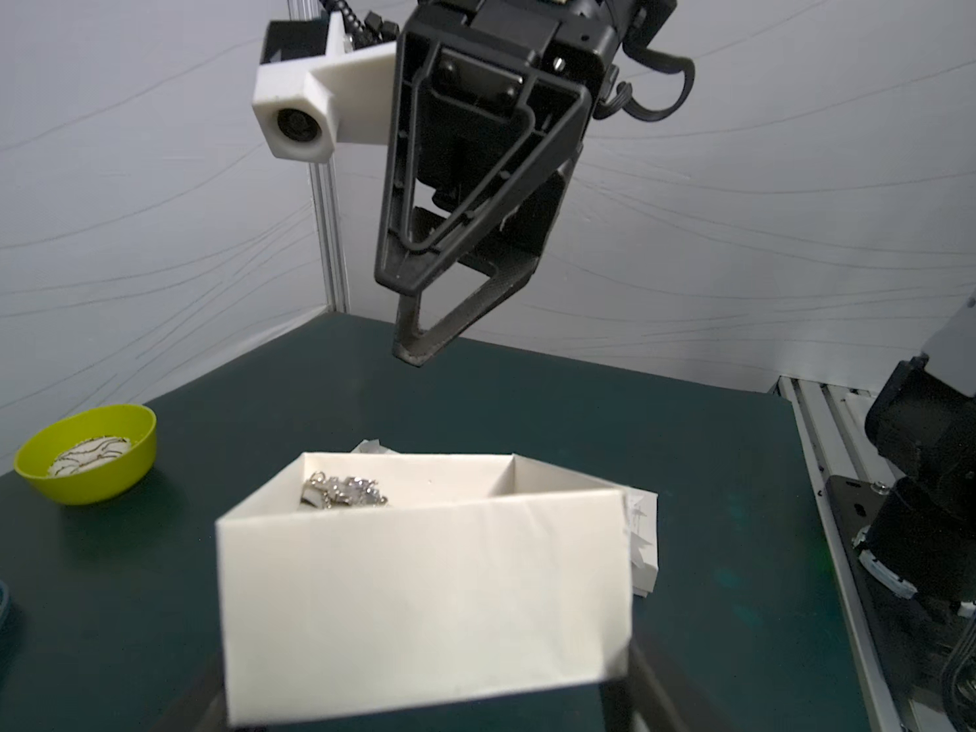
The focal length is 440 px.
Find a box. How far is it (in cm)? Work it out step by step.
Pixel: (456, 594)
Edge pixels: (220, 593), (629, 564)
Span in the image = sqrt((629 - 220)^2 + (593 - 564)^2) = 410 px
Real span: about 6.2 cm
Distance from the camera = focal length * real span / span in the image = 440 * 6.2 / 410 = 6.7 cm
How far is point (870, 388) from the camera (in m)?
0.54
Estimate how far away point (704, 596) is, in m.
0.32
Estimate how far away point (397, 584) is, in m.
0.07
